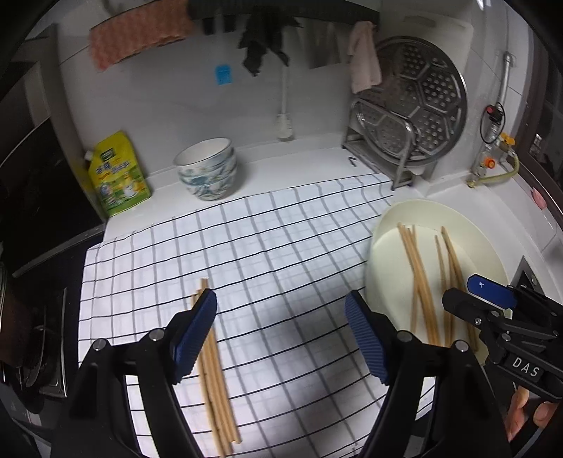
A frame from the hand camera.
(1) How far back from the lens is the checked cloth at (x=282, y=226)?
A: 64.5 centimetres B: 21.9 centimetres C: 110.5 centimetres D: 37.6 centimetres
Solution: D: 37.6 centimetres
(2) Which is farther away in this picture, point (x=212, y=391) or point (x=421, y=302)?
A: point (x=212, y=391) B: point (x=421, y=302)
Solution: B: point (x=421, y=302)
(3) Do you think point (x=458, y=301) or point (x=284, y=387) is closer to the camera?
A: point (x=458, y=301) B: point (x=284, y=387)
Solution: A: point (x=458, y=301)
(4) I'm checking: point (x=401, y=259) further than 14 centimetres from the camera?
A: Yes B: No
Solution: A: Yes
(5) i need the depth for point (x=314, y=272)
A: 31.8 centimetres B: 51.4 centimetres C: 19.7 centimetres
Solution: A: 31.8 centimetres
